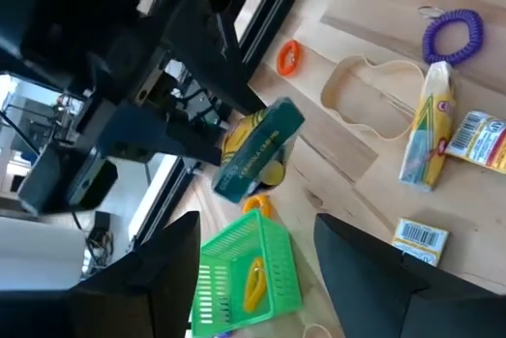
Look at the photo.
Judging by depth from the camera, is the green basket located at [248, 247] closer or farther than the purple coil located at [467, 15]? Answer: farther
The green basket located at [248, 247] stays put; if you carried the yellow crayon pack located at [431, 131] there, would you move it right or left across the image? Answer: left
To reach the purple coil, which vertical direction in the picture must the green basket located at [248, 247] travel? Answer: up
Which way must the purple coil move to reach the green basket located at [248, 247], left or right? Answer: left
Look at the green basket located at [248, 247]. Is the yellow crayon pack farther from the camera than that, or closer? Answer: closer
